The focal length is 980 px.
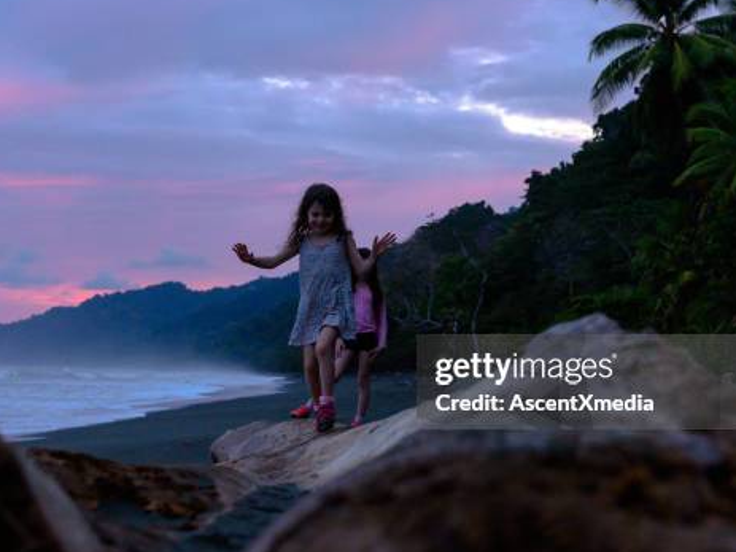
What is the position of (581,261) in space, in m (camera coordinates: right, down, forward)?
(6.79, -0.46, 31.64)

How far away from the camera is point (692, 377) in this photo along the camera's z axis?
343cm

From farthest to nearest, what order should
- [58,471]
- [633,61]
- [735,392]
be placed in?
1. [633,61]
2. [58,471]
3. [735,392]

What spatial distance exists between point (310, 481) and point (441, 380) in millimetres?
1340

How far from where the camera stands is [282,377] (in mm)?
38216

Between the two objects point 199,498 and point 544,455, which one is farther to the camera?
point 199,498

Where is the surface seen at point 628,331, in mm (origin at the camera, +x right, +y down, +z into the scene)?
(974, 208, 3718)

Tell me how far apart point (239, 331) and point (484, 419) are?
5990 cm

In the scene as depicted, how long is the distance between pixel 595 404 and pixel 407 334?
35357 millimetres

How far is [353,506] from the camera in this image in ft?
5.85

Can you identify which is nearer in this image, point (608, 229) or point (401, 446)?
point (401, 446)

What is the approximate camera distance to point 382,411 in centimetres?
1612

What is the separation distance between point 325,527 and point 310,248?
506 cm

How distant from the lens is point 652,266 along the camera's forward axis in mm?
22950

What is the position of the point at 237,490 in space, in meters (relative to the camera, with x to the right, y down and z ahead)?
(-0.63, 1.04, 4.73)

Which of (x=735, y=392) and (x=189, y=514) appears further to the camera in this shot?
(x=189, y=514)

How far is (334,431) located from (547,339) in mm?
2722

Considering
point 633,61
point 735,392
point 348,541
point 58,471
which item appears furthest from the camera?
point 633,61

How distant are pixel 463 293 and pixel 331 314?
1052 inches

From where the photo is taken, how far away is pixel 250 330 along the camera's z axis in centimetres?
6260

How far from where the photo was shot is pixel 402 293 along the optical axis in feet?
125

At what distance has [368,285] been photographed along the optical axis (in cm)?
697

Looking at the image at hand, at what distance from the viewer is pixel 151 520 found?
380cm
